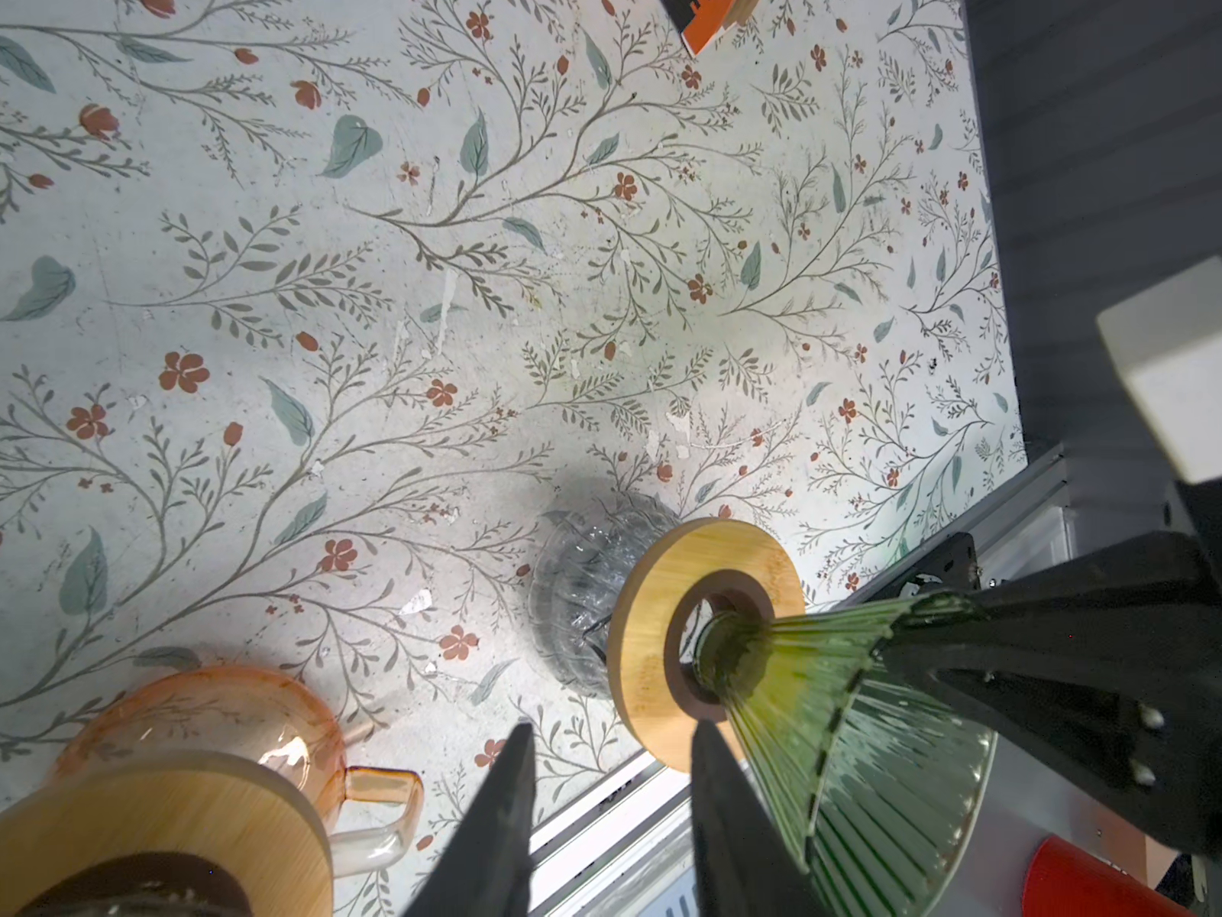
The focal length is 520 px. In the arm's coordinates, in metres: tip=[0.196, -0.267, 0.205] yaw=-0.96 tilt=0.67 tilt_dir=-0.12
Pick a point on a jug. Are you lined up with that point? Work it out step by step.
Jug: at (241, 711)
Going straight down, the gripper lands at: (429, 569)
Error right in the picture ≈ -0.078 m
Error up in the picture ≈ -0.049 m
Picture right, in the arm's axes = (cos(yaw), sin(yaw)) = (cos(-0.96), sin(-0.96)) = (0.574, -0.819)
Picture up, in the arm's axes = (-sin(yaw), cos(yaw)) = (0.819, 0.574)
Move = error right * picture right + error up * picture up = -0.078 * (0.574, -0.819) + (-0.049) * (0.819, 0.574) = (-0.085, 0.036) m
Target = tip + move = (0.196, -0.267) + (-0.085, 0.036) = (0.111, -0.231) m
Length of the move = sqrt((-0.085)^2 + 0.036^2) = 0.092 m
Lined up (within 0.02 m)? 0.092 >= 0.02, so no
